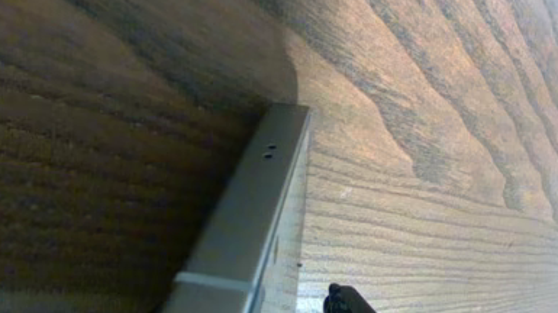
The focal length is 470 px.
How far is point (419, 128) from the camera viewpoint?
5.11 inches

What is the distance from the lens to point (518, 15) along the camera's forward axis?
143 mm

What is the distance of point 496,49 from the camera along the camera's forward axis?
0.469 feet

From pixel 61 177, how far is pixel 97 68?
0.02 m

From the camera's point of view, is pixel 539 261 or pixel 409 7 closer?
pixel 409 7

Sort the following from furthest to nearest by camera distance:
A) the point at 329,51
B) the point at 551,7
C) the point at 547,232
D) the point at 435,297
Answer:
the point at 547,232
the point at 435,297
the point at 551,7
the point at 329,51

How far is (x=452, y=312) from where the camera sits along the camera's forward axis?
21.4cm

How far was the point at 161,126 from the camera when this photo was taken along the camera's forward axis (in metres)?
0.07

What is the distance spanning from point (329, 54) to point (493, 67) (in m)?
0.08

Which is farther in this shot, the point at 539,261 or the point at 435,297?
the point at 539,261

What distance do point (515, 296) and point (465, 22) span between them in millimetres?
214

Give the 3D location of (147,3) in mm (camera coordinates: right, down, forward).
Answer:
(-19, -22, 66)

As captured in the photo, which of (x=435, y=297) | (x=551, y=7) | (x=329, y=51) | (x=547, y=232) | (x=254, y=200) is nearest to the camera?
(x=254, y=200)

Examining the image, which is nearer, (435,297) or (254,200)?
(254,200)

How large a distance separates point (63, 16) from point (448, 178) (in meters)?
0.13

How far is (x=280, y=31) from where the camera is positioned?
0.08 m

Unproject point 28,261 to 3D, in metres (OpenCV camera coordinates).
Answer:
(-0.037, 0.016, 0.069)

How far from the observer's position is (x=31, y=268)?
0.07 metres

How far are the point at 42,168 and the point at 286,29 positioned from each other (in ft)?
0.15

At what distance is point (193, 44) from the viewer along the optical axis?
0.07 metres

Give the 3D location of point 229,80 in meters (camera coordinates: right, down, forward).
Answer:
(-0.009, -0.013, 0.081)

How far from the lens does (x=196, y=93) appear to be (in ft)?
0.25
